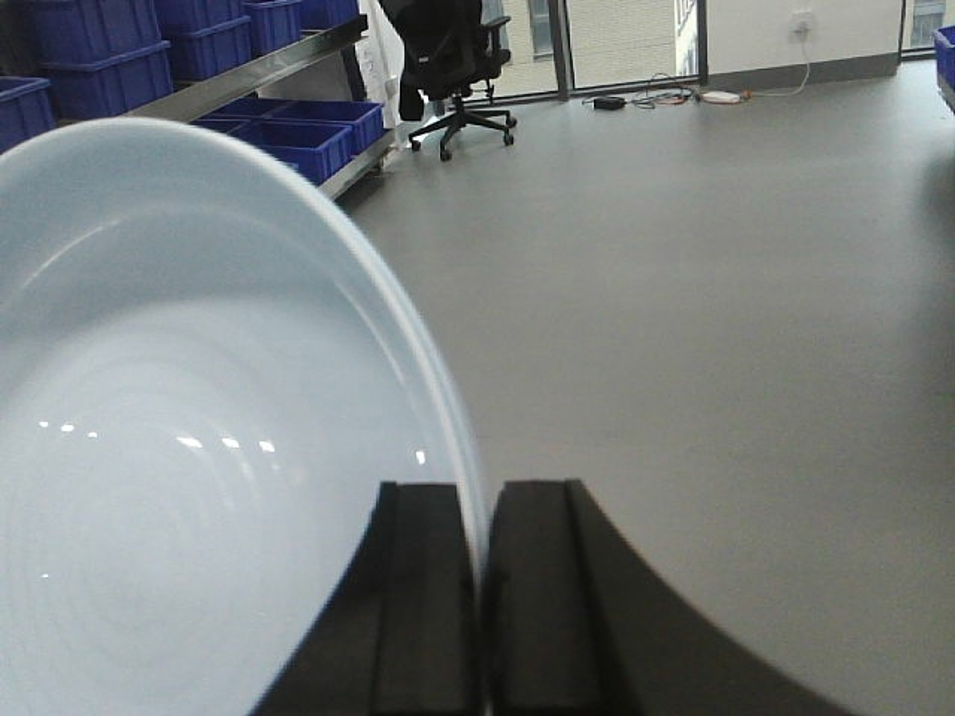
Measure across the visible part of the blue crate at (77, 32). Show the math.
Physical span ≈ 33.8 cm
Edge pixels: (33, 32), (158, 32)
Span in the image = 158 - 33 = 125 px
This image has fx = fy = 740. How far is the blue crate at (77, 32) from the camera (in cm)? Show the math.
Depth = focal length × physical span / span in the image = 740 × 33.8 / 125 = 200.1 cm
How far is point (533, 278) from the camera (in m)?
2.470
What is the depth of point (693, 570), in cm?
130.6
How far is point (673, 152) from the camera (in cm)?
334.2
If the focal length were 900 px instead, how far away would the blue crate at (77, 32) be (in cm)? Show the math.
Depth = focal length × physical span / span in the image = 900 × 33.8 / 125 = 243.4 cm
